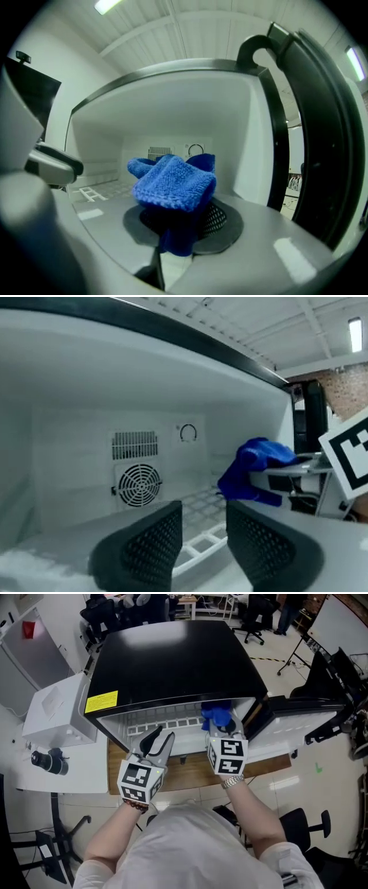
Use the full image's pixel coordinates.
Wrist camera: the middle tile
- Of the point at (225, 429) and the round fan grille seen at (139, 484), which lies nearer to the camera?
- the round fan grille seen at (139, 484)
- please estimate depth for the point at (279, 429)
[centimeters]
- 25 centimeters
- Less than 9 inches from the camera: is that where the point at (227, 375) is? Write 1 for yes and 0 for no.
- 1
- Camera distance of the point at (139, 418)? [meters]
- 0.30 meters
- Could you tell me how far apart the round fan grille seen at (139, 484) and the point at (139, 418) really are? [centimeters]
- 12 centimeters
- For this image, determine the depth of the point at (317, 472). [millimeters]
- 132 millimeters
